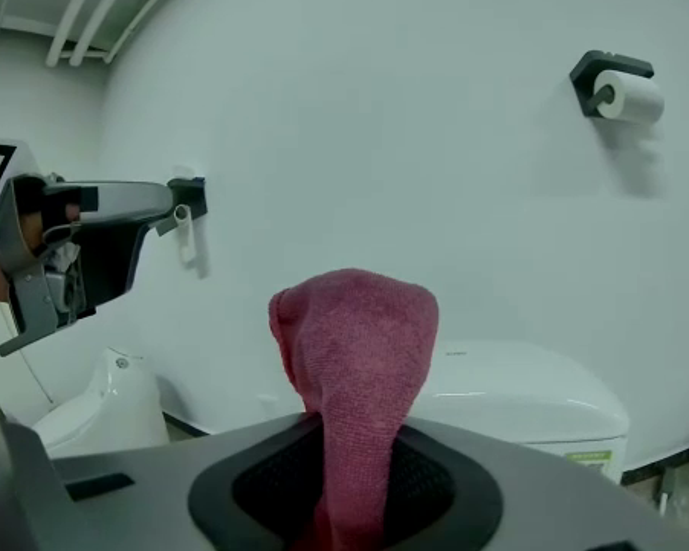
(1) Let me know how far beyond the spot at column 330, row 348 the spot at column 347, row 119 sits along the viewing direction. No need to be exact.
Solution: 37cm
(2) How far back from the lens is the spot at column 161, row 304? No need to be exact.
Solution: 83cm
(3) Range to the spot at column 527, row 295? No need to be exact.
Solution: 37cm
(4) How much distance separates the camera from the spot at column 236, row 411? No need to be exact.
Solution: 75cm
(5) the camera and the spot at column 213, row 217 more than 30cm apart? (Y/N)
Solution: Y
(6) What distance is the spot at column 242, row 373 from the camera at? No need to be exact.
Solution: 69cm
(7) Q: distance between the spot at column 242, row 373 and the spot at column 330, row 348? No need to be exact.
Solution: 75cm
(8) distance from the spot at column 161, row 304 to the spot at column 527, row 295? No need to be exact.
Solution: 123cm
